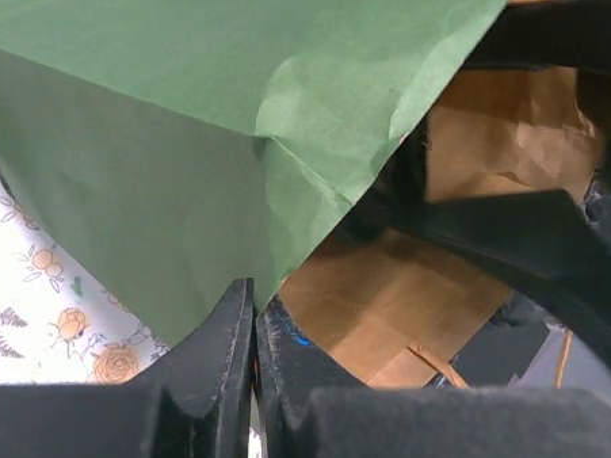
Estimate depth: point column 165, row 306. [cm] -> About 19 centimetres.
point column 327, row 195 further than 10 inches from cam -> No.
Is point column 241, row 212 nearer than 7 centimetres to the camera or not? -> No.
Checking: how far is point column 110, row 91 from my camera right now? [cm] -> About 15 centimetres.
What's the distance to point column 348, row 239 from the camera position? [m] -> About 0.24 metres.
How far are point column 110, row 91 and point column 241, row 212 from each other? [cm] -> About 6 centimetres.
